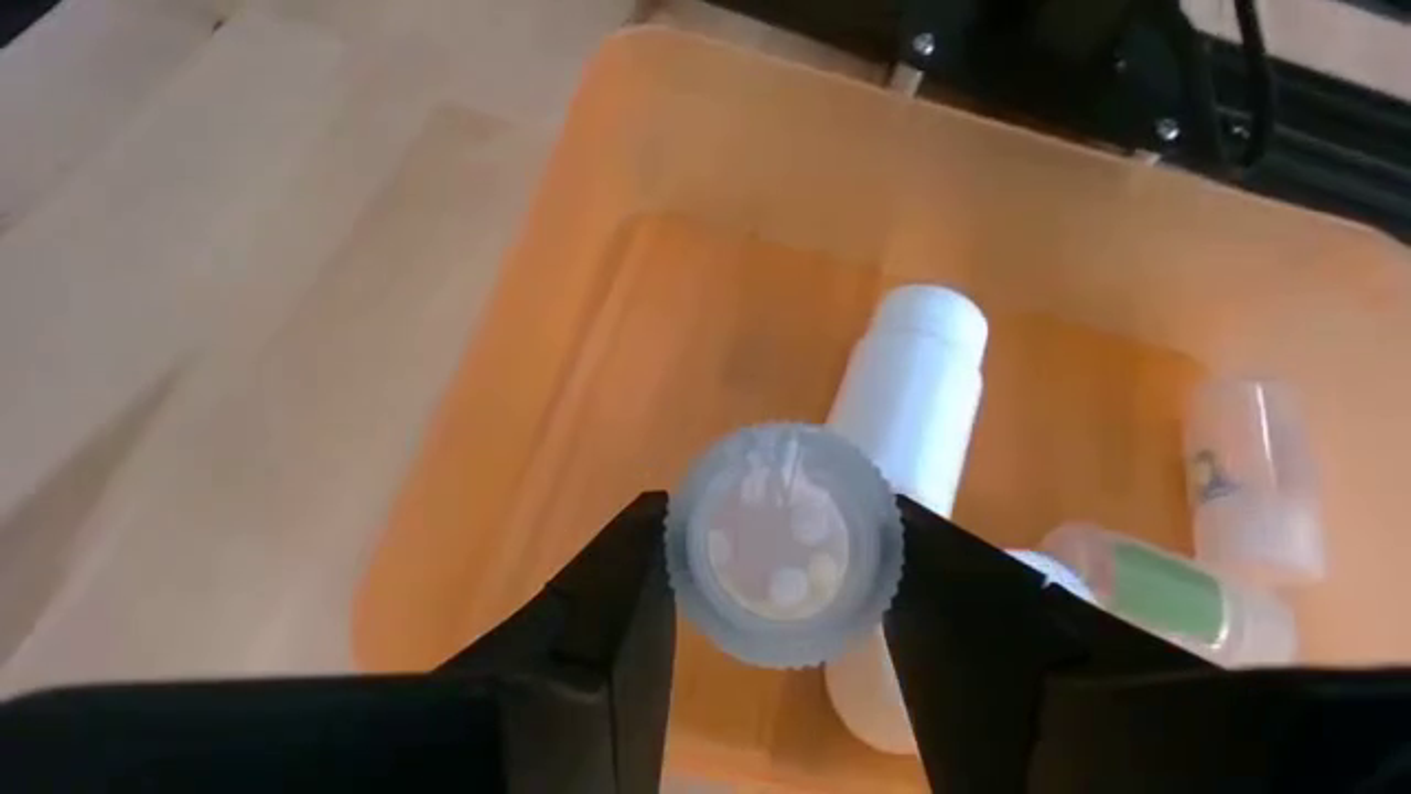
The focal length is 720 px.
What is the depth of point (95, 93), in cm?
23.8
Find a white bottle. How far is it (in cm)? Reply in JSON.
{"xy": [909, 395], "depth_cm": 18.7}
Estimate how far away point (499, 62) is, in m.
0.275
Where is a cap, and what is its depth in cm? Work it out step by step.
Pixel: (781, 510)
Edge pixels: (784, 424), (784, 667)
Apparent size = 667 - 424 = 243 px
True size ≈ 2.9 cm
Depth = focal length × true size / apparent size = 720 × 2.9 / 243 = 8.6 cm
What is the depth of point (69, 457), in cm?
18.7
